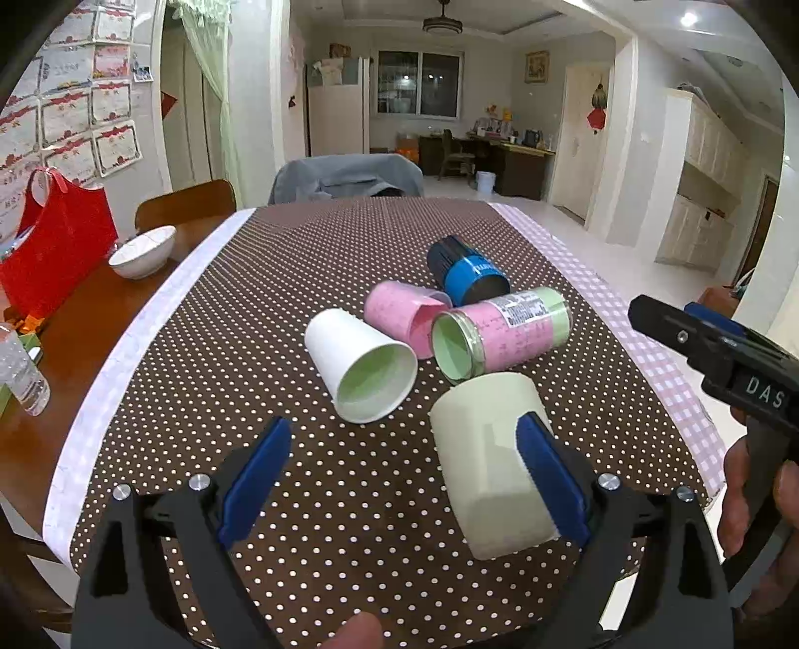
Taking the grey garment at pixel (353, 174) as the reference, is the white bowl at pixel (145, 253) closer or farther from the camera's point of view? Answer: closer
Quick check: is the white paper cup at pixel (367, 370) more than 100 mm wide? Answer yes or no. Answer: no
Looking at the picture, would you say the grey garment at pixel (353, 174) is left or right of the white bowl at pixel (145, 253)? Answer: right
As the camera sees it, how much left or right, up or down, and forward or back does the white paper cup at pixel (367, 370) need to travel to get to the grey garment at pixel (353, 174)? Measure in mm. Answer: left 126 mm, up 549 mm and forward 639 mm
